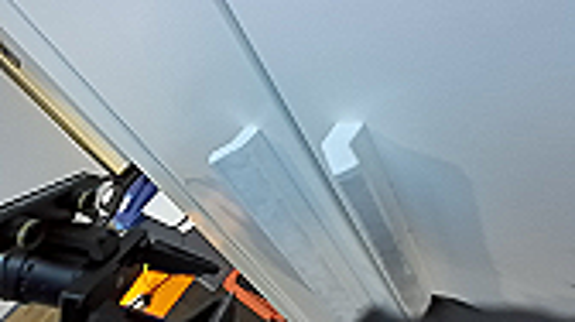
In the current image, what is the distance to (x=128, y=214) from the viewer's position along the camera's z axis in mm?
1331

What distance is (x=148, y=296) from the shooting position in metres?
1.805

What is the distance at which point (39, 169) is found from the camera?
72.67 inches

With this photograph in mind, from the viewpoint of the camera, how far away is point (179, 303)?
166.9 cm

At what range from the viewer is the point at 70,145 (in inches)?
75.41
